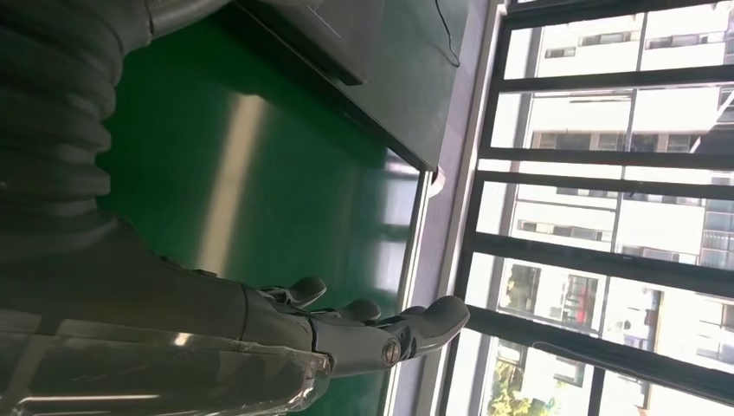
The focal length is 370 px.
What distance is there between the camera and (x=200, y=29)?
0.991 feet

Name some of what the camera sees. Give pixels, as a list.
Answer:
- belt (216, 165)

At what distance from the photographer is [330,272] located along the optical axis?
1.646 ft
